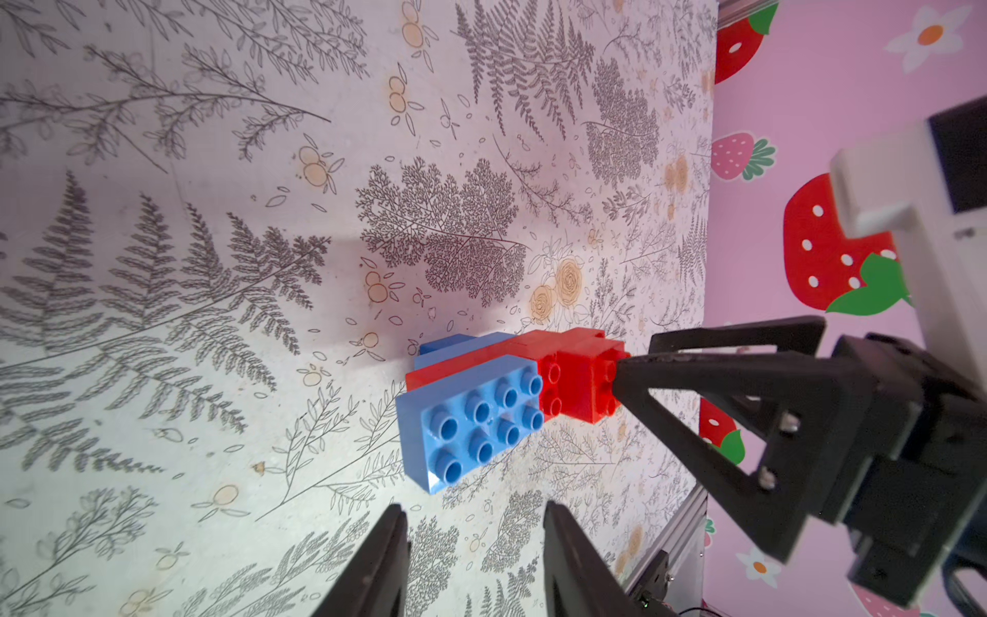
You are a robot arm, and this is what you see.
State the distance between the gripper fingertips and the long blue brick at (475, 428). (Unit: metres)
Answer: Distance from the fingertips to the long blue brick at (475, 428): 0.041 metres.
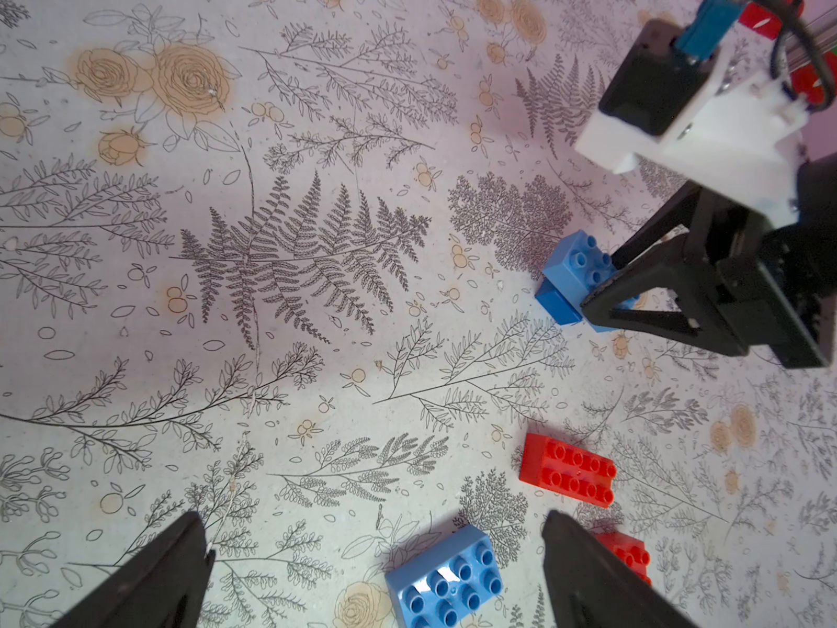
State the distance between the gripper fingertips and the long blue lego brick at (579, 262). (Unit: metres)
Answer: Distance from the fingertips to the long blue lego brick at (579, 262): 0.206 metres.
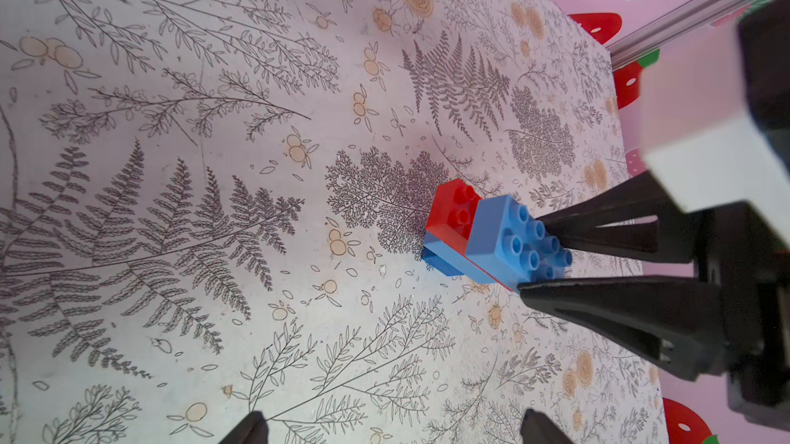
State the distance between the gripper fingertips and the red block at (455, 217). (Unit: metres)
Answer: Distance from the fingertips to the red block at (455, 217): 0.124 metres.
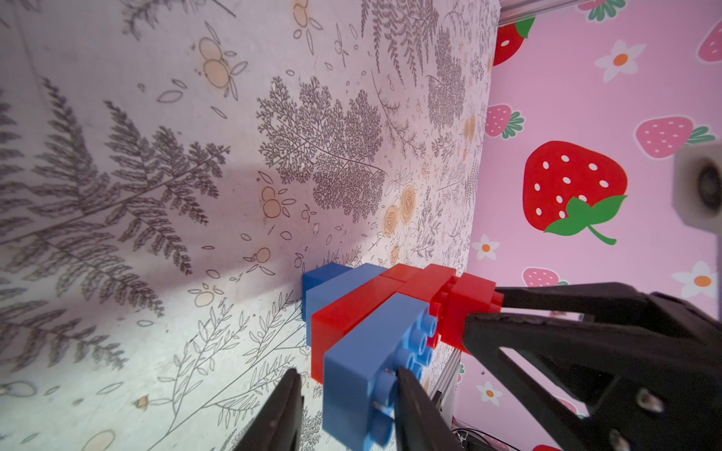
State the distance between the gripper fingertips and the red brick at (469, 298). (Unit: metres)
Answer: Distance from the fingertips to the red brick at (469, 298): 0.077 metres.
